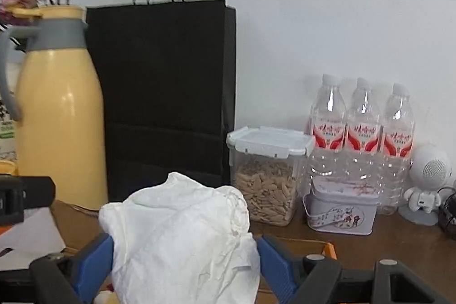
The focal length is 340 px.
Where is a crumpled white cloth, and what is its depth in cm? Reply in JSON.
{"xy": [183, 251], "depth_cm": 12.5}
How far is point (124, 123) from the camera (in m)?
0.55
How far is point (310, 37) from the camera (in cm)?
51.7
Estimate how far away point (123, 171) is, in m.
0.56
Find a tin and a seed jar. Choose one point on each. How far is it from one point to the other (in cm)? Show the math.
Tin: pixel (342, 212), depth ≈ 44.9 cm
Seed jar: pixel (267, 174), depth ≈ 47.0 cm
Difference in the image plane ≈ 12.5 cm
Depth difference = 47.0 − 44.9 = 2.1 cm
Total distance = √(difference in the image plane² + depth difference²) = √(12.5² + 2.1²) = 12.7 cm
